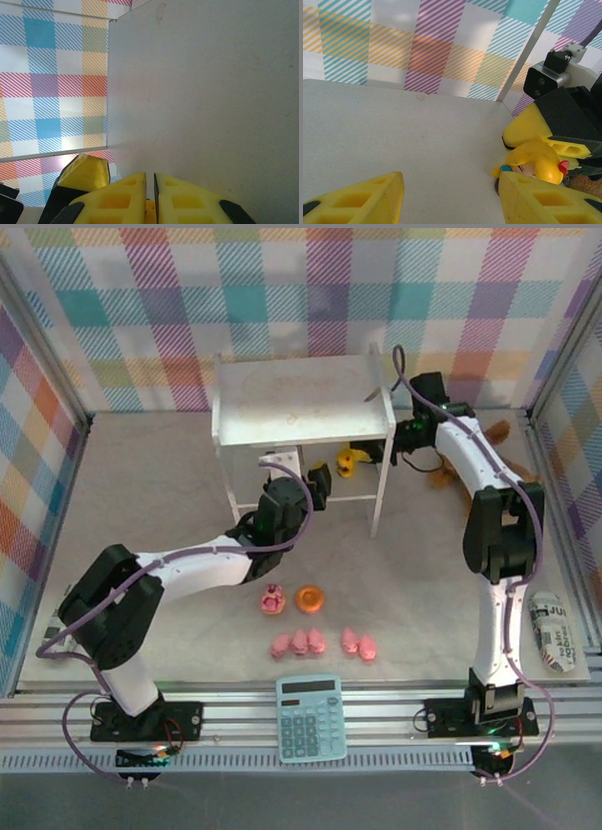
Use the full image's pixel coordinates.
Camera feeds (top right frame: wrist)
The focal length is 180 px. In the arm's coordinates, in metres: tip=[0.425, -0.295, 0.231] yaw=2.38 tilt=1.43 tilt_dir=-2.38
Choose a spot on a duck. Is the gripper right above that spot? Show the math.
Duck: at (536, 163)
Going straight down, the gripper lands at: (427, 221)
Offset right in the picture ≈ 0.058 m
Offset up in the picture ≈ 0.022 m
Picture right, in the arm's axes = (cos(yaw), sin(yaw)) = (cos(2.38), sin(2.38)) = (-0.724, 0.690)
Picture up, in the arm's axes = (-sin(yaw), cos(yaw)) = (-0.690, -0.724)
Move = offset right × picture right + offset up × picture up = 0.058 × (-0.724, 0.690) + 0.022 × (-0.690, -0.724) = (-0.057, 0.024) m
Target = tip + move = (0.425, -0.295) + (-0.057, 0.024) = (0.368, -0.271) m
Distance to move = √((-0.057)² + 0.024²) = 0.062 m
Lined up (within 0.02 m)? 0.062 ≥ 0.02, so no
